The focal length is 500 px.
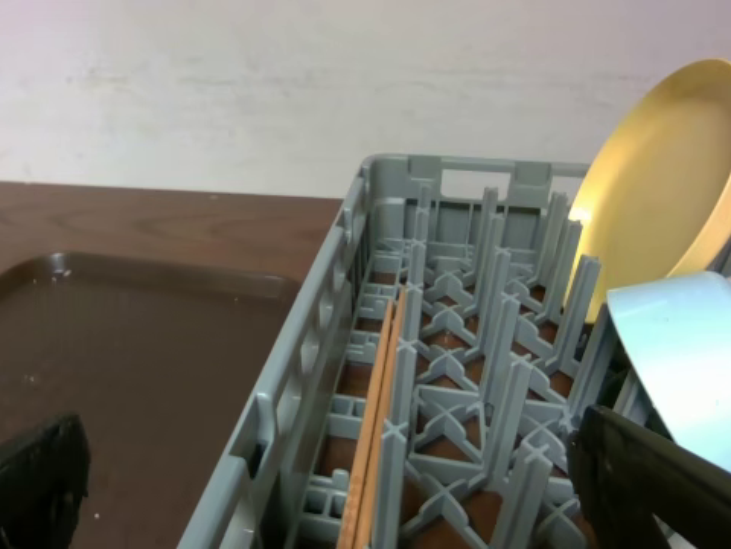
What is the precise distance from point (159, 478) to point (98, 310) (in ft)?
0.625

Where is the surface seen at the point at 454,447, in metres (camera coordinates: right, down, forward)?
(0.051, 0.100, 0.291)

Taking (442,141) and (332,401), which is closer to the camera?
(332,401)

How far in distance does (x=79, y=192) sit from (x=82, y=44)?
18.3 centimetres

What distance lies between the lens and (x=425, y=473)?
0.904 feet

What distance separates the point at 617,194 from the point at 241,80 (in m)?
0.405

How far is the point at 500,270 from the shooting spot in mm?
331

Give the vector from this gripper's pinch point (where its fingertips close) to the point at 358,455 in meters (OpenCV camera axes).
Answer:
(0.005, 0.064, 0.177)

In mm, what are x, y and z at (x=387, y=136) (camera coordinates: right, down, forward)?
(24, -158, 571)

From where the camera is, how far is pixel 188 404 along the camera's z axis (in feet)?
1.036

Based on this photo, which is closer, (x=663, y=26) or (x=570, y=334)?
(x=570, y=334)

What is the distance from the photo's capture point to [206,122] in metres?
0.583

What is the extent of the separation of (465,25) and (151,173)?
0.414 metres

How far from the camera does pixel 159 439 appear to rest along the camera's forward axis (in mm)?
290

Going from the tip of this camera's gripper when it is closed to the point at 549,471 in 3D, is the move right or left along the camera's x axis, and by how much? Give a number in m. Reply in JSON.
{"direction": "right", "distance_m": 0.077}

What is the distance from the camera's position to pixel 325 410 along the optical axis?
0.970 ft

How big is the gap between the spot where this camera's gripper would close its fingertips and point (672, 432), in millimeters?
176

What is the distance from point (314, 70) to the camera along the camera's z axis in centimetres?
54.2

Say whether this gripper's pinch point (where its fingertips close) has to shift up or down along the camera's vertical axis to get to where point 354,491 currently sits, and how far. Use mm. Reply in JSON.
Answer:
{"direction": "down", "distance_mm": 76}

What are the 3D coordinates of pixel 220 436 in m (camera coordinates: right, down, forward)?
(-0.089, 0.099, 0.294)

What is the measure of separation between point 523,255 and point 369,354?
0.195 meters

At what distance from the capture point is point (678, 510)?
0.073 meters

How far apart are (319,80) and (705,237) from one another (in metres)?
0.411

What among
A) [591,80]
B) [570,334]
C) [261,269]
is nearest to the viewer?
[570,334]

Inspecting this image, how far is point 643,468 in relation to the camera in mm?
79

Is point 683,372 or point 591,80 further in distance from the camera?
point 591,80

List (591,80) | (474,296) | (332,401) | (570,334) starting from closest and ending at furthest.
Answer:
(332,401) < (570,334) < (474,296) < (591,80)
